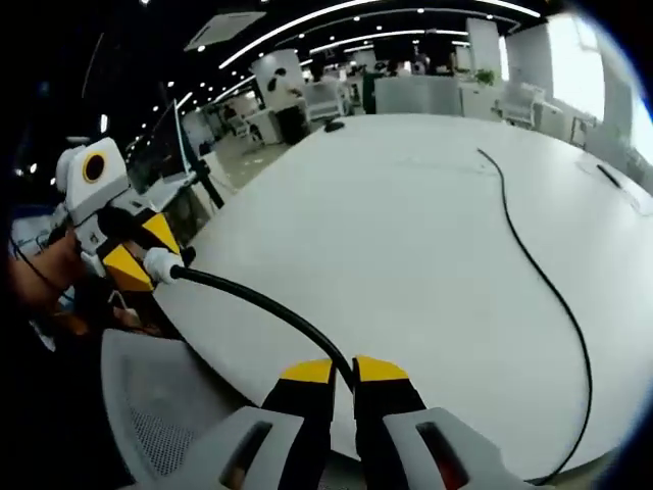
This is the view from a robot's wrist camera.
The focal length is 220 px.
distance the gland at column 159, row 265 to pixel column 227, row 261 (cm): 34.2
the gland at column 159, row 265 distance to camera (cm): 9.5
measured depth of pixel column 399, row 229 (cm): 35.1
